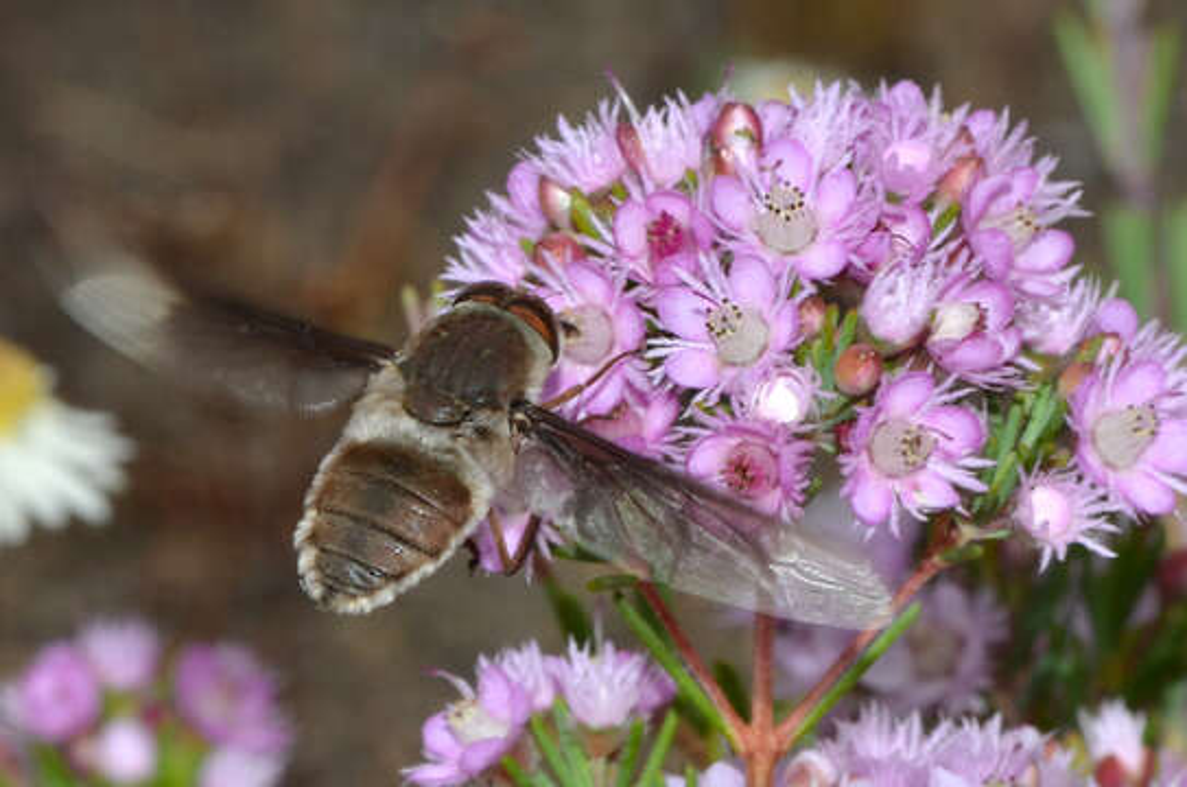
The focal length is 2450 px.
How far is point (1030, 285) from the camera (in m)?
0.09
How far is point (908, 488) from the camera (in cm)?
8.3
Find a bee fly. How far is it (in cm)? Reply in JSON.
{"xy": [460, 449], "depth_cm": 9.2}
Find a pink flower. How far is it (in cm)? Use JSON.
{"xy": [794, 210], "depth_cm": 8.4}
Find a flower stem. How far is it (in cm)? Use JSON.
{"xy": [855, 652], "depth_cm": 8.6}
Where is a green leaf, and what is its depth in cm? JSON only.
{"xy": [1091, 81], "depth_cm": 13.4}
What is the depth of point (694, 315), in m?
0.08
